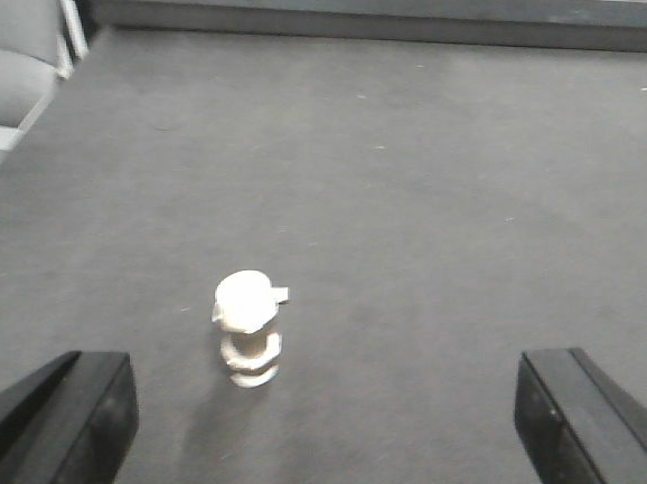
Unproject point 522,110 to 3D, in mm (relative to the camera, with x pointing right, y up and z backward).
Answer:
(264, 176, -737)

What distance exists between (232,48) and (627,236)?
1.962 ft

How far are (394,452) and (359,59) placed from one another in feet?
1.973

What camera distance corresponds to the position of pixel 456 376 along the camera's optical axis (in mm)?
439

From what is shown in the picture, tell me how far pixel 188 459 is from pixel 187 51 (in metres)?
0.629

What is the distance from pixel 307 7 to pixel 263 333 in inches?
23.94

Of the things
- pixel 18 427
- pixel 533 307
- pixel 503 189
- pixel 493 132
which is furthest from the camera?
pixel 493 132

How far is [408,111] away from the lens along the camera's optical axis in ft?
2.372

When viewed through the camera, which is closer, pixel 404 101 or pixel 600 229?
pixel 600 229

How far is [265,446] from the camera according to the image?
15.46 inches

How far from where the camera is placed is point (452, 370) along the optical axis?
442 mm

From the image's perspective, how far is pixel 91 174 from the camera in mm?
602

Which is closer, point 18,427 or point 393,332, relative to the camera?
point 18,427

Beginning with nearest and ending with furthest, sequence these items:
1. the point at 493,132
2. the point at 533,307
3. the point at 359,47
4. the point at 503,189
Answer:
the point at 533,307
the point at 503,189
the point at 493,132
the point at 359,47

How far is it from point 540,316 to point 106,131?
52.3cm

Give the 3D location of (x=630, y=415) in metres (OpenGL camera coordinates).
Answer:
(0.049, -0.028, -0.090)

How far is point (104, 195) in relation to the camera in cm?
57.9

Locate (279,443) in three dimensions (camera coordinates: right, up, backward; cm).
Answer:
(-3.1, -14.2, -39.5)

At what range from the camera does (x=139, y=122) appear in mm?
680

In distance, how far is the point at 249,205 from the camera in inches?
22.67

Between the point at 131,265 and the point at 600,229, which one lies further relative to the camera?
the point at 600,229

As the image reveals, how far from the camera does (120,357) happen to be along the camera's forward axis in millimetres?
109

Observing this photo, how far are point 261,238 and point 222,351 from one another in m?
0.133
